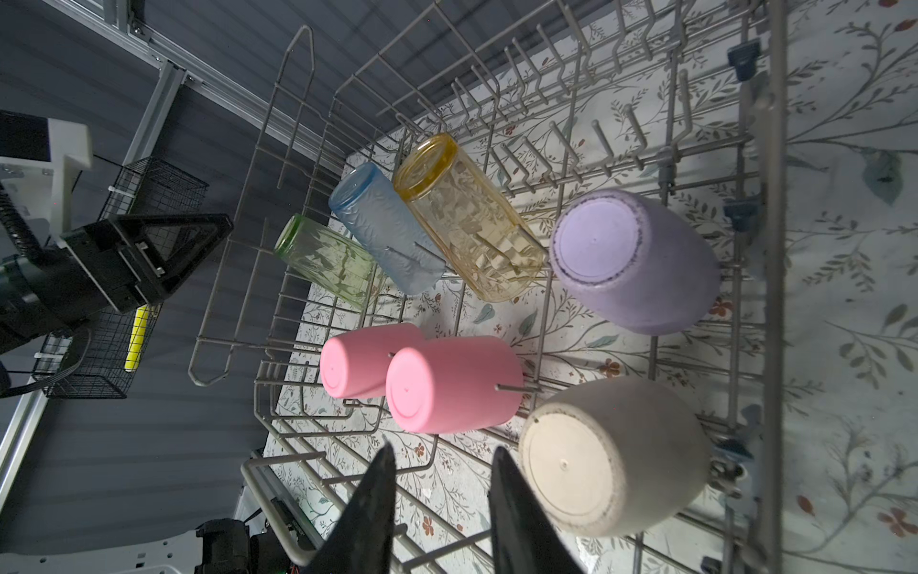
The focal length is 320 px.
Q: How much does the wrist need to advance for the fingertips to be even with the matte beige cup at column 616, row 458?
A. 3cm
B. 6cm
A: A
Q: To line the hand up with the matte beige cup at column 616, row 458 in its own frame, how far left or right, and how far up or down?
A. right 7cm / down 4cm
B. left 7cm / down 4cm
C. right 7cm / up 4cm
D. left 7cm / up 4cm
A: A
